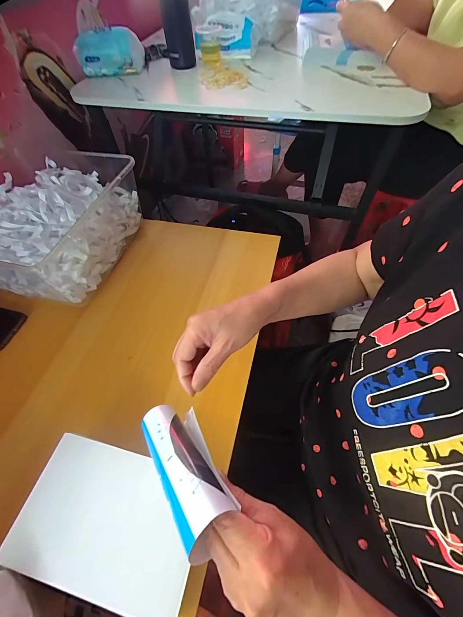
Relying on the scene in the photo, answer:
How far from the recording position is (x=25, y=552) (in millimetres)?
264

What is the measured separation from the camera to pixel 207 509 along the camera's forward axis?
0.601ft

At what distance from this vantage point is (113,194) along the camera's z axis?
546 mm

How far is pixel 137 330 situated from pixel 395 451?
42.2 cm

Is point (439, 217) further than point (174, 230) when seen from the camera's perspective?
No

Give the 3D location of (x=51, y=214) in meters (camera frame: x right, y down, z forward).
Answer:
(-0.303, -0.157, 0.435)

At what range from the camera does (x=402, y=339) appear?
22.7 cm

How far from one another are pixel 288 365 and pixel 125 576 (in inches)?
14.66

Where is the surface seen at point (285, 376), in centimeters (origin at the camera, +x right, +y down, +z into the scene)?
(10.9, 13.8, 51.9)

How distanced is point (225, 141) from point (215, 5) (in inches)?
38.01

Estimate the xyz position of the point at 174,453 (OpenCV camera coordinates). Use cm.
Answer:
(-4.8, 12.4, 22.0)

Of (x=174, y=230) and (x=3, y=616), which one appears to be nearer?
(x=3, y=616)

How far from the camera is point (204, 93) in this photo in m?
0.596

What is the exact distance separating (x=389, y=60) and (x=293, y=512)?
89.4cm

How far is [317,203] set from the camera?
0.708m

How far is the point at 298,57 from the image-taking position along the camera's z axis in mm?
689

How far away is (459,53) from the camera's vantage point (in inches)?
18.85

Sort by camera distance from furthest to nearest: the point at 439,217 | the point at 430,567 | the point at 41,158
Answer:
the point at 41,158
the point at 439,217
the point at 430,567

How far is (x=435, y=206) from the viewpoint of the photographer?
22.2 cm

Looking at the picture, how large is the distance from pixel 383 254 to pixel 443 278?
10.5 cm

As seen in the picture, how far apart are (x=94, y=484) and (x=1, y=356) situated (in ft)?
0.929

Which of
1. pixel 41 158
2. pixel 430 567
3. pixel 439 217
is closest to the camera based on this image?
pixel 430 567

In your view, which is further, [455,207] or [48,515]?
[48,515]
